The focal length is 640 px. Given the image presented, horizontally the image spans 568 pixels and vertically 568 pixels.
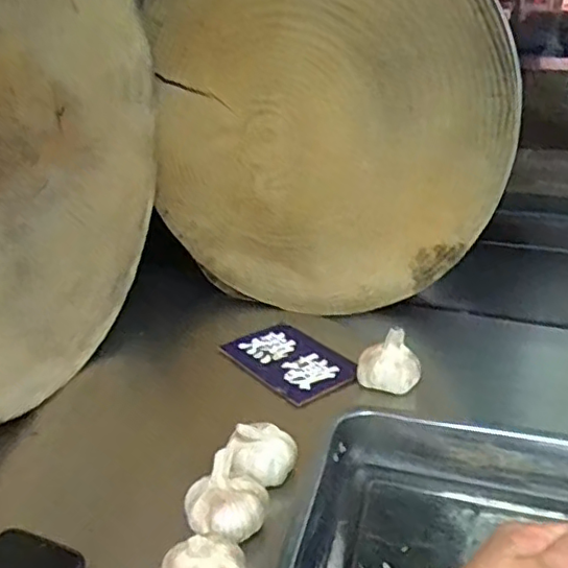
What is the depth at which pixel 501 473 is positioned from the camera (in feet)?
1.69

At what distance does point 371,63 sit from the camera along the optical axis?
638 millimetres

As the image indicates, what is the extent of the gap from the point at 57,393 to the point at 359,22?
46.3cm

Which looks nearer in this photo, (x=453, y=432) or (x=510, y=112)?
(x=453, y=432)

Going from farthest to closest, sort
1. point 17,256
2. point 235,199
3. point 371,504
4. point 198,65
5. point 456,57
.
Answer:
point 235,199
point 198,65
point 456,57
point 17,256
point 371,504

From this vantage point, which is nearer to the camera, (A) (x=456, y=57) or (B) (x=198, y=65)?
(A) (x=456, y=57)

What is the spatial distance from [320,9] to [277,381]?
1.197 ft

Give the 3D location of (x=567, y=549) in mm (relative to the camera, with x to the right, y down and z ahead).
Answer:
(131, 123, 292)

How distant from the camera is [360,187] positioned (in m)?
0.70

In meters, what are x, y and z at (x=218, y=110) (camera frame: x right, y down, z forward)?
(-0.071, -0.190, 0.709)

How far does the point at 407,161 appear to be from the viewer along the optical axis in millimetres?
673

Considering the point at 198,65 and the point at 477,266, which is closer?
the point at 198,65

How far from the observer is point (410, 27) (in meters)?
0.61

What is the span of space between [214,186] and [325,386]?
0.27 meters

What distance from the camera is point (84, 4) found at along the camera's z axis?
1.870ft

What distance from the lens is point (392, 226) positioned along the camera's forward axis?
0.71 metres

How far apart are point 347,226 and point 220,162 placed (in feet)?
0.54

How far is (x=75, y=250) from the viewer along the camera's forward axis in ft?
2.02

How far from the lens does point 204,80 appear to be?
68.8 centimetres

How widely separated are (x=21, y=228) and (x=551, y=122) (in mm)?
1436

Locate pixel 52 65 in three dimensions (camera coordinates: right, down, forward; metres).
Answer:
(-0.194, -0.183, 0.548)

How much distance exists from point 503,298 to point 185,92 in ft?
3.48

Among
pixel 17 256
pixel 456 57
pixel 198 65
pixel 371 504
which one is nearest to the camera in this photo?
pixel 371 504
